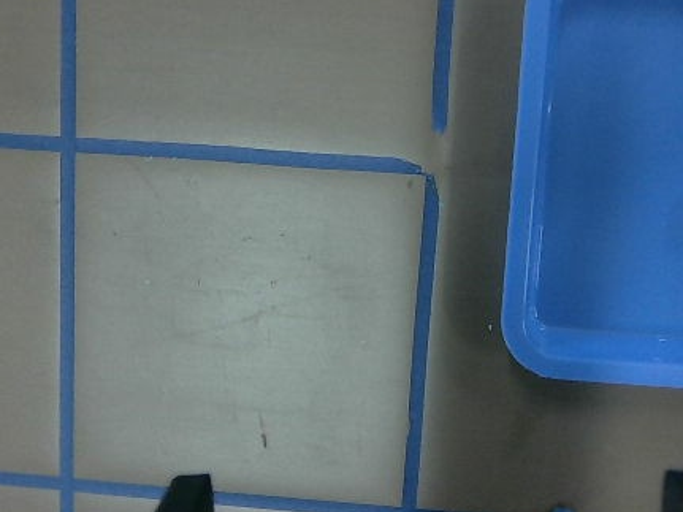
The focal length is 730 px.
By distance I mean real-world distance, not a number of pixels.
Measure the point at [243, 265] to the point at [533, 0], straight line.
9.7 in.
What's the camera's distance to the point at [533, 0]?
16.2 in.
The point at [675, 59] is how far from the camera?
17.2 in.
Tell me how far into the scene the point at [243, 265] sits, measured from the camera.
19.5 in.
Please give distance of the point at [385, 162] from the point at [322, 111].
2.1 in.
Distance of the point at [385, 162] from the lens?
18.5 in.
